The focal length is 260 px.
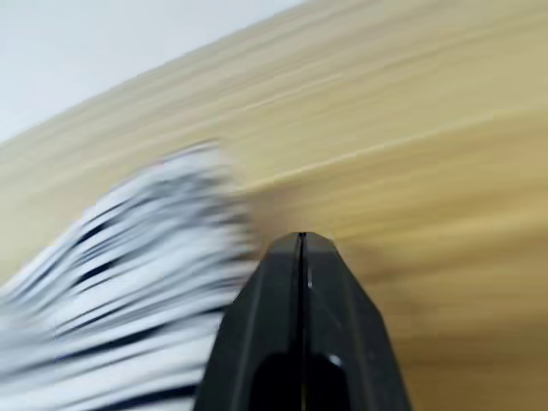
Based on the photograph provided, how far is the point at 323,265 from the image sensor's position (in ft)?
0.226

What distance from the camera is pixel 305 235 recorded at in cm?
8.4
